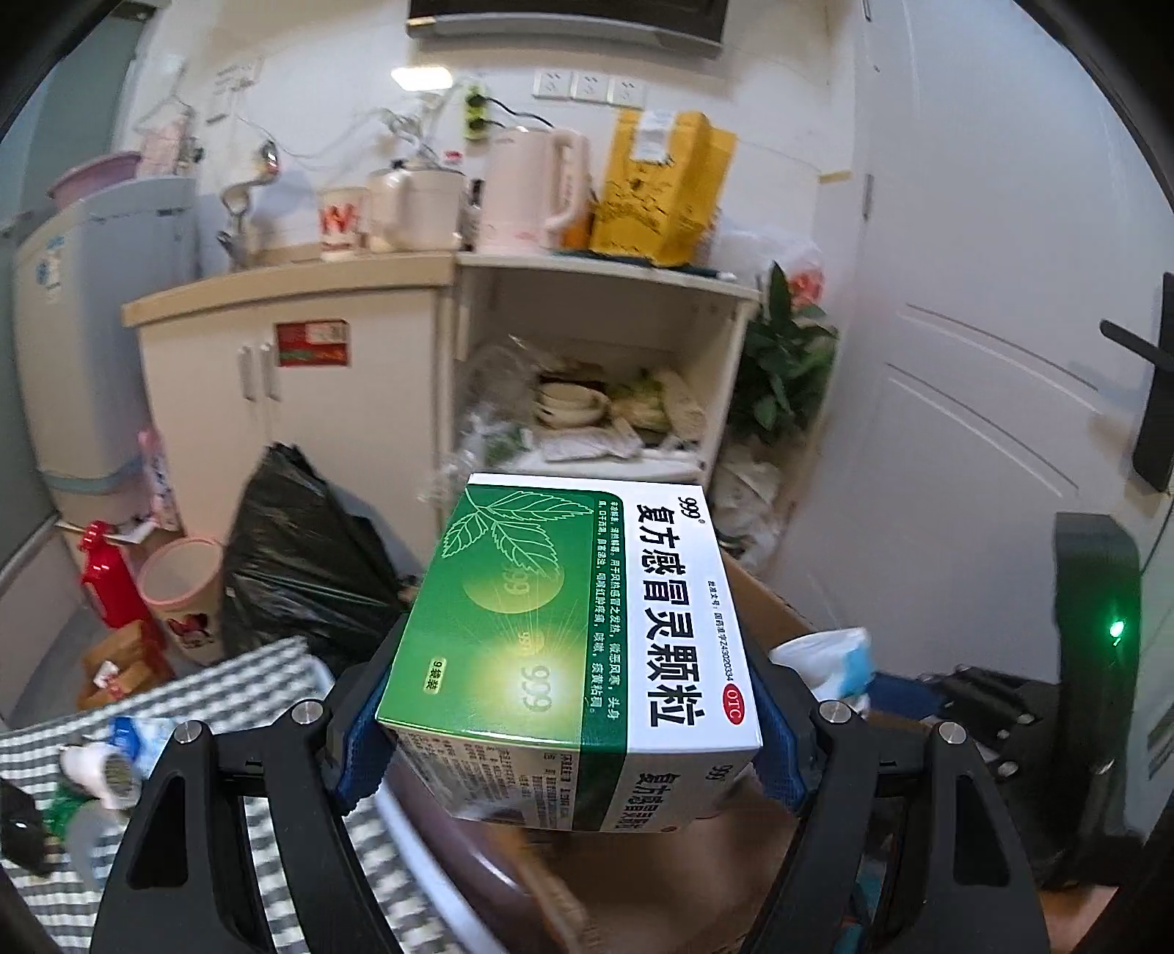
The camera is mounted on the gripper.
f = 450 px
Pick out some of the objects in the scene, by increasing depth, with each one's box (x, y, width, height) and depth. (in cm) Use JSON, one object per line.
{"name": "cardboard box", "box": [377, 475, 384, 356], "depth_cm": 8.8}
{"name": "white paper cup", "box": [318, 187, 50, 74], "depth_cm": 55.0}
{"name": "pink electric kettle", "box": [477, 127, 111, 127], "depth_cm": 60.6}
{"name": "white cabinet", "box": [124, 256, 328, 309], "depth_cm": 64.1}
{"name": "black garbage bag", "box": [222, 444, 184, 233], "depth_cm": 67.2}
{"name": "green potted plant", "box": [729, 263, 109, 183], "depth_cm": 79.1}
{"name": "white cabinet", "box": [453, 253, 306, 233], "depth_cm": 101.5}

